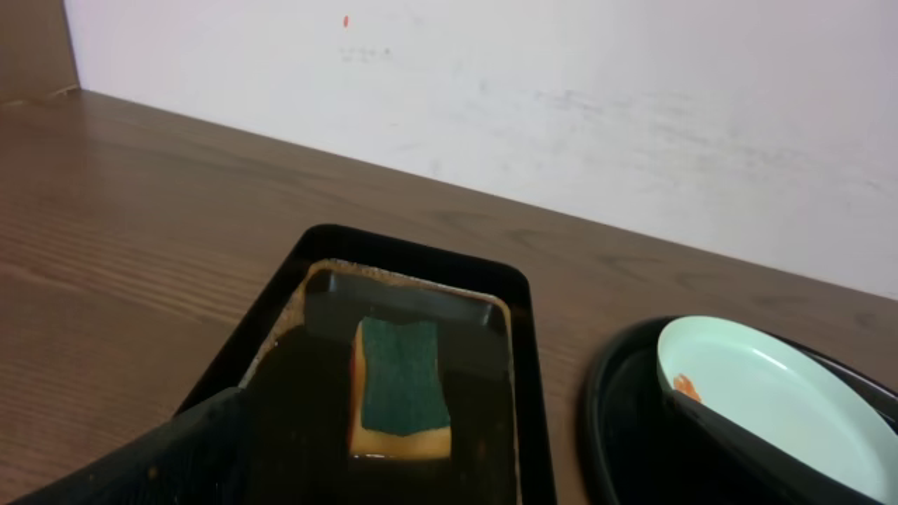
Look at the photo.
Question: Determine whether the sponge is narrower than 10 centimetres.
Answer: yes

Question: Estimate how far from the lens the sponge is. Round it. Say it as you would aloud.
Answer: twenty-five centimetres

